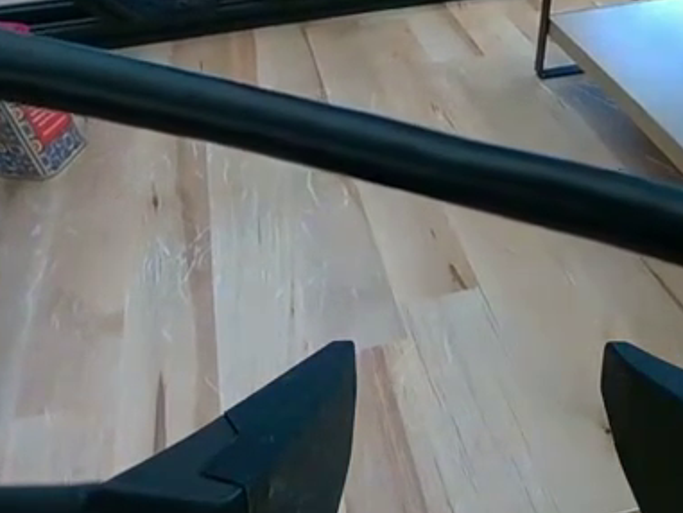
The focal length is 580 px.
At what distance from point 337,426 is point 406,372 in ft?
0.568

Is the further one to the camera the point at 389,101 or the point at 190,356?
the point at 389,101

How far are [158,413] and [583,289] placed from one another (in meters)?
0.207

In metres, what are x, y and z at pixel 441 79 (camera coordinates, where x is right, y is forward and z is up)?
(0.077, 0.436, 0.134)

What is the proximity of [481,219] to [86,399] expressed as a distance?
8.44 inches

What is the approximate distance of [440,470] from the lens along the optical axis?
0.225 m

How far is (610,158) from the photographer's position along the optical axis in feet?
1.144

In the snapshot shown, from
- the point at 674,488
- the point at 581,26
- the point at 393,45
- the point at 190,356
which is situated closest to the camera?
the point at 674,488

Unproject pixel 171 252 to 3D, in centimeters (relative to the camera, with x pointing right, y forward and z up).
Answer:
(-9.2, 33.6, 0.2)

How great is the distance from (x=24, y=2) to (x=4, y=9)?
0.056 ft

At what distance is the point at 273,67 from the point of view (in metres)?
0.477

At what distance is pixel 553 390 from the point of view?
241 millimetres

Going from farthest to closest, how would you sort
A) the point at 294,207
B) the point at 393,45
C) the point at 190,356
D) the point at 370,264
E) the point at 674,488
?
the point at 393,45 > the point at 294,207 > the point at 370,264 > the point at 190,356 > the point at 674,488

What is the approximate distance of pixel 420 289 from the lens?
0.293m

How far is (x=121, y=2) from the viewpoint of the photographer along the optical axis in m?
0.517

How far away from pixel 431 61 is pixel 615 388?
0.407 meters

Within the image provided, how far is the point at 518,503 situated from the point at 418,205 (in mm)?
178

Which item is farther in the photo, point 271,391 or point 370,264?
point 370,264

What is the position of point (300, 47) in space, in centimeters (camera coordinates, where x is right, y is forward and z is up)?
(-3.2, 49.5, 17.4)

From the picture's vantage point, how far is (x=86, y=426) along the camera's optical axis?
263 mm

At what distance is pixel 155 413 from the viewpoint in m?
0.262

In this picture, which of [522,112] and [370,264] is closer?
[370,264]

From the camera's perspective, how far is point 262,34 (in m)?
0.520
